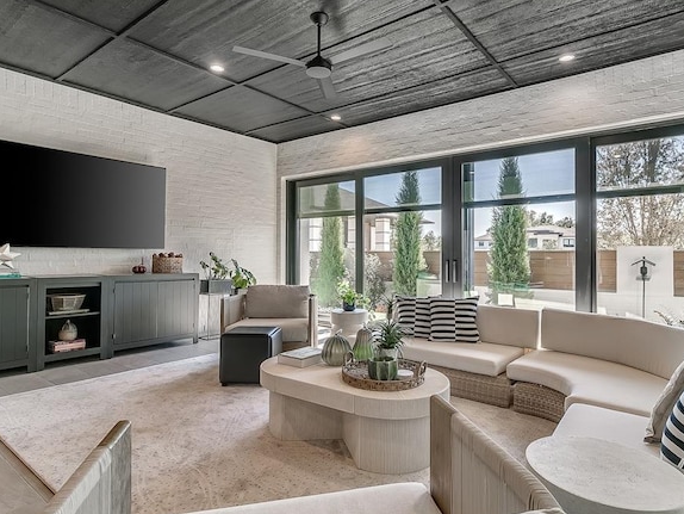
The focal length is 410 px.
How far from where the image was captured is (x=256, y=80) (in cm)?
435

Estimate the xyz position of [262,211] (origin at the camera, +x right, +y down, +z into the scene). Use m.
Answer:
(-1.29, -0.74, 6.66)

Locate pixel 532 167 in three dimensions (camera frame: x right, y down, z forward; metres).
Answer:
(2.09, -0.98, 4.50)

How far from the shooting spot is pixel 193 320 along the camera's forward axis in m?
5.32

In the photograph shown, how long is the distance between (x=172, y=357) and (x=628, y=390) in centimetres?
428

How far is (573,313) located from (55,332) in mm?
5169

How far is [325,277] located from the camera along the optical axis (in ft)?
21.3

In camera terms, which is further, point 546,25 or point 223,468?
point 546,25

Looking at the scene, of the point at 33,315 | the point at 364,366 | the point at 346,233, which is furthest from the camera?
the point at 346,233

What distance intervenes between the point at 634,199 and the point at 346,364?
127 inches

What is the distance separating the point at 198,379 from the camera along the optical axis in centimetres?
384

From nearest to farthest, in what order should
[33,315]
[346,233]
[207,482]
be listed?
1. [207,482]
2. [33,315]
3. [346,233]

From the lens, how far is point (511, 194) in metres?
4.62

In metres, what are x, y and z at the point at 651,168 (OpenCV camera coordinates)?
(2.87, -0.82, 3.81)

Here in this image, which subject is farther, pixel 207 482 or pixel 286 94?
pixel 286 94

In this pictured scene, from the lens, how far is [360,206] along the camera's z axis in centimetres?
602

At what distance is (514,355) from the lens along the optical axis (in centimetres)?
348

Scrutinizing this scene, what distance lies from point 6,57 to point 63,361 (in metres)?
3.06

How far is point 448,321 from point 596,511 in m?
2.64

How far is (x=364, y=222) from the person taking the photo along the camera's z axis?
599 cm

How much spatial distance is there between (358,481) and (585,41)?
149 inches

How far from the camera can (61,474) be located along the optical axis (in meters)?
2.18

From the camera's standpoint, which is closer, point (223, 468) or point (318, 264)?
point (223, 468)
